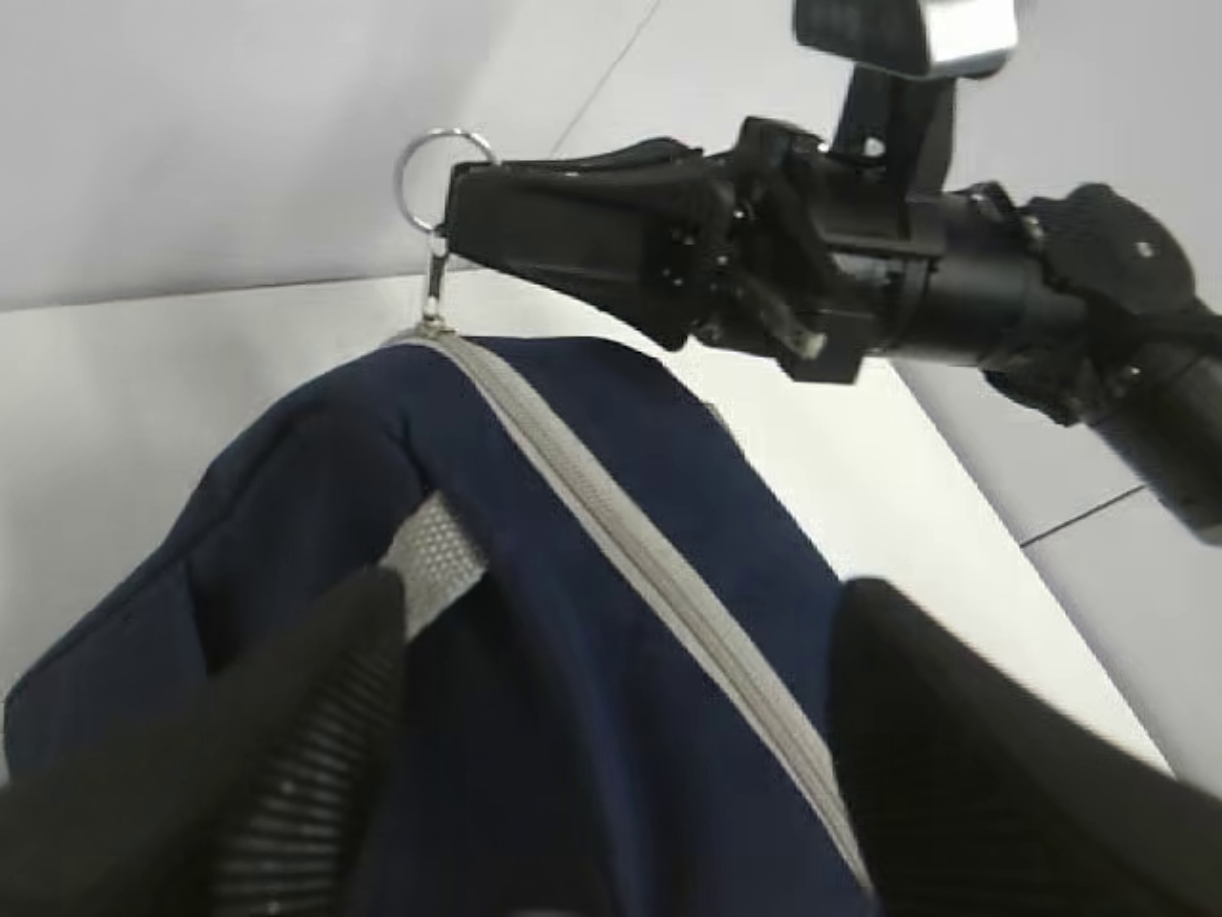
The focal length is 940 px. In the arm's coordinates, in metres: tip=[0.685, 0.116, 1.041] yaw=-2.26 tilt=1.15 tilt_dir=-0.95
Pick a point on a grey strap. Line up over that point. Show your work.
Grey strap: at (436, 554)
Spot straight below the gripper: below the image
Error right in the image ≈ -0.011 m
Error up in the image ≈ 0.044 m
Image right, in the arm's axes = (cos(yaw), sin(yaw)) = (cos(-2.26), sin(-2.26)) = (-0.636, -0.772)
Image up, in the arm's axes = (-sin(yaw), cos(yaw)) = (0.772, -0.636)
Move = error right × image right + error up × image up = -0.011 × (-0.636, -0.772) + 0.044 × (0.772, -0.636) = (0.041, -0.019) m
Goal = tip + move = (0.685, 0.116) + (0.041, -0.019) = (0.726, 0.097) m
Length of the move = √(0.041² + (-0.019)²) = 0.045 m
Lined up already (within 0.02 m)? 0.045 ≥ 0.02, so no
